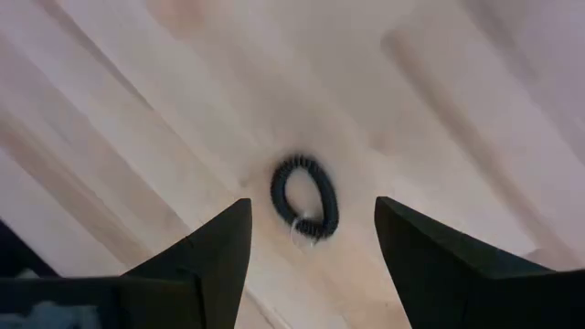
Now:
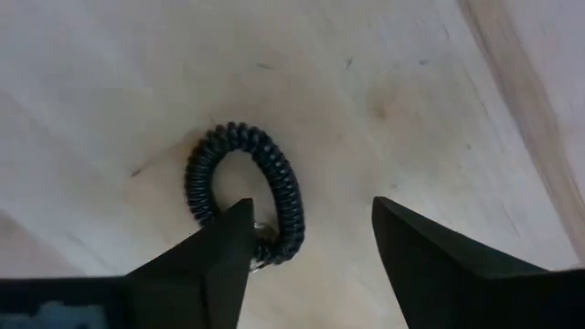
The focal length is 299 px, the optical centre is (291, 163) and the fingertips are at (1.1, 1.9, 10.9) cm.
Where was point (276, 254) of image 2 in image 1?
[322, 231]
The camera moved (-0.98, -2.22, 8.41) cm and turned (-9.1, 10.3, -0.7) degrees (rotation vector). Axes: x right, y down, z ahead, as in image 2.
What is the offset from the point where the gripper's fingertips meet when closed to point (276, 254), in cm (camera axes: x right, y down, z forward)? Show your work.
In image 1: (322, 231)
Lens distortion: small
With the camera's turn undone = (322, 231) rotated by (9.1, -10.3, 0.7) degrees = (267, 182)
Parallax in y = 182 - 254 = -72 px
Pixels from centre = 182 - 163 = 19 px
Depth = (focal length * move down - pixels from centre * move ahead) / parallax = (299 * (-2.22) - 19 * 8.41) / (-72) = (-663.78 - 159.79) / (-72) = -823.57 / (-72) = 11.4 cm
Right of the camera = (x - centre x) * depth / focal length = (276 - 291) * 11.4 / 299 = -0.6 cm
Down from the camera = (y - centre y) * depth / focal length = (254 - 163) * 11.4 / 299 = 3.5 cm
From the fingertips = (right, down, depth) - fingertips = (-0.6, 3.5, 11.4) - (1.1, 1.9, 10.9) = (-1.7, 1.6, 0.5) cm
If I closed now, would that point be between the fingertips? maybe
